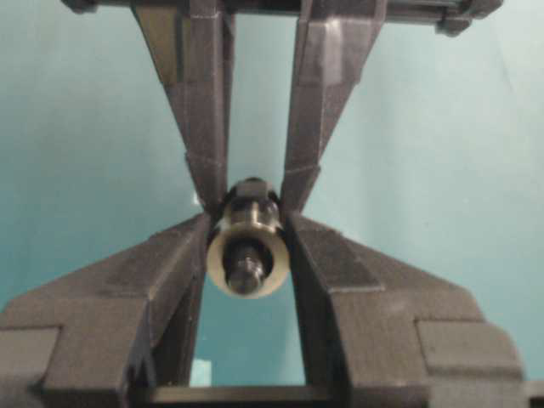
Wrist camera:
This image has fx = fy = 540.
Comparing the point at (372, 24) and the point at (507, 115), the smaller distance from the camera belongs to the point at (372, 24).
By my estimate, the point at (198, 31) is 5.1 inches from the camera.
Along the camera's viewing axis, the point at (338, 77) is 5.2 inches out.
The z-distance from the camera to the point at (74, 53) is 10.8 inches.
The point at (74, 53) and the point at (198, 31) sit about 6.7 inches from each other.
The additional distance from the camera to the point at (150, 125), beyond the point at (201, 46), is 5.0 inches.
The distance separating the point at (338, 77) and the point at (201, 46) is roughly 1.3 inches.
